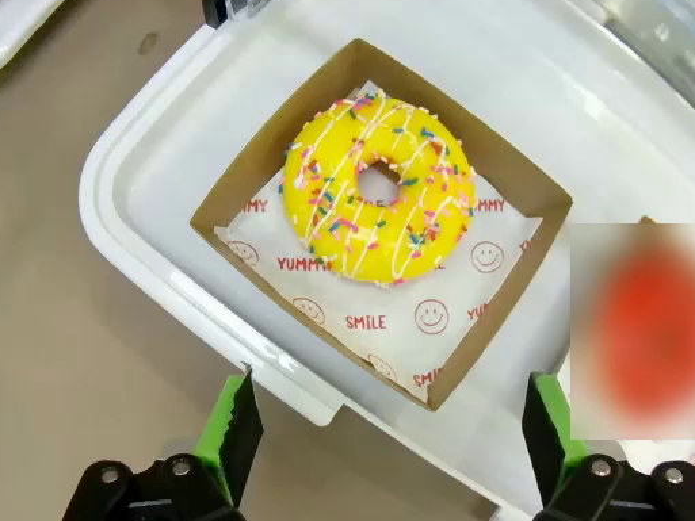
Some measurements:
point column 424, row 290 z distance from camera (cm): 25
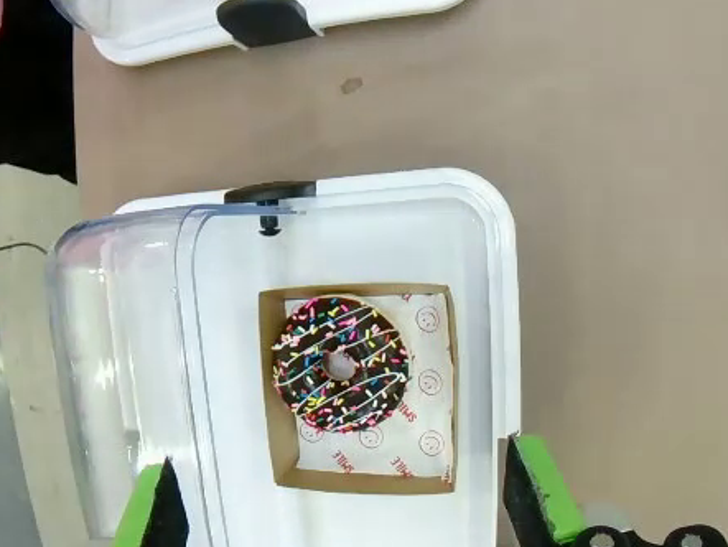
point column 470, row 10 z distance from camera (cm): 38
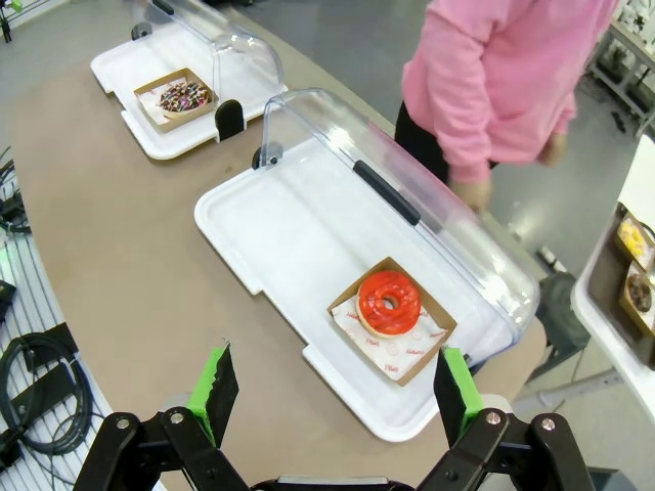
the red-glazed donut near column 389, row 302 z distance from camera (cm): 50
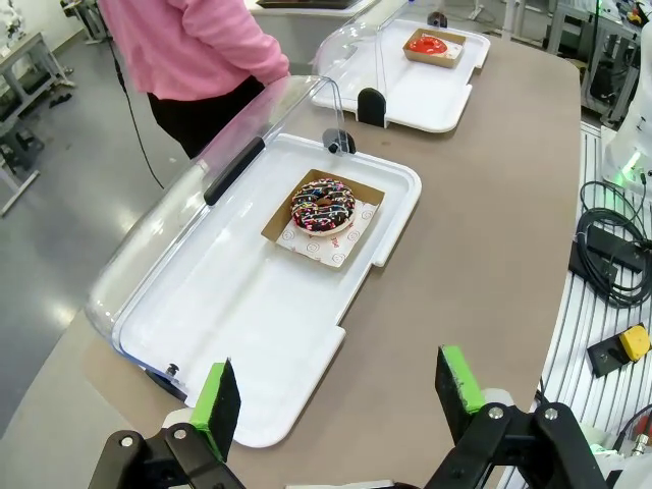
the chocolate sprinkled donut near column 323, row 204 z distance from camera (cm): 52
